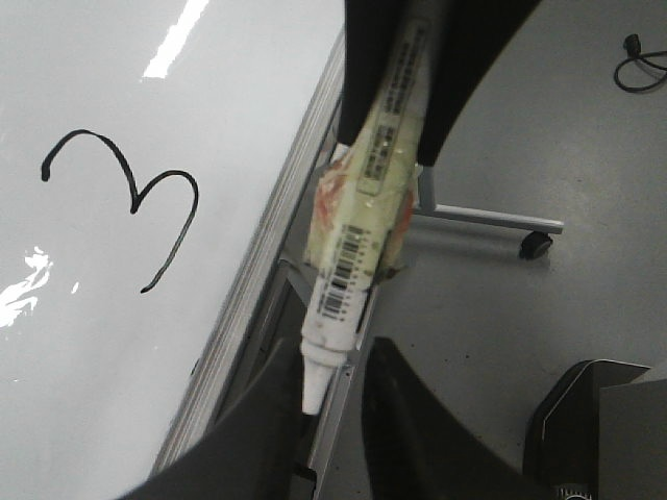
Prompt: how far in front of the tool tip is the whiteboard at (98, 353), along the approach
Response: approx. 117 millimetres

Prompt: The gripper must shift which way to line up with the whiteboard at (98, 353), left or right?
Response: left

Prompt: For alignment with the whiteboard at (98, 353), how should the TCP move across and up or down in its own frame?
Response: 112 millimetres left, then 72 millimetres down

